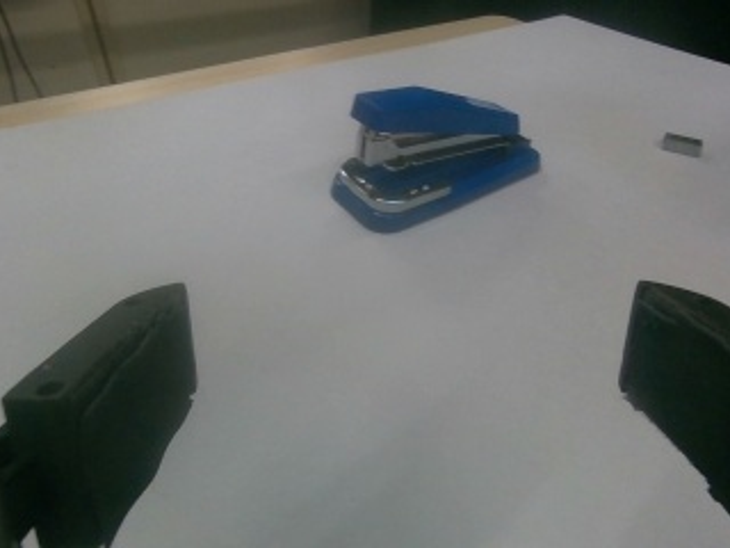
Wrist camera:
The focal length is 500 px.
1. Compare the stapler at (436, 156) with the spot at (372, 275): which one is closer to the camera? Answer in a sentence.
The stapler at (436, 156) and the spot at (372, 275) differ in depth, and the closer of them is the spot at (372, 275).
2. The spot at (459, 165) — depth, in m? Answer in a sentence.
In this image, the depth of the spot at (459, 165) is roughly 0.292 m.
3. what is distance of the spot at (404, 215) to the camera
(in m) Answer in a sentence.
Looking through the camera, the spot at (404, 215) is about 0.265 m away.
4. Which one is less deep in the scene, the spot at (242, 323) or the spot at (623, 428)? Answer in a sentence.
Comparing the spot at (242, 323) and the spot at (623, 428), the smaller distance from the camera belongs to the spot at (623, 428).
5. need distance the stapler at (436, 156) to the spot at (443, 391)
(in m) Answer in a sentence.
The straight-line distance between the stapler at (436, 156) and the spot at (443, 391) is 0.140 m.
6. Give me the range from the camera to the spot at (439, 387). (in m) Tell me briefly.
The spot at (439, 387) is at a depth of 0.195 m.
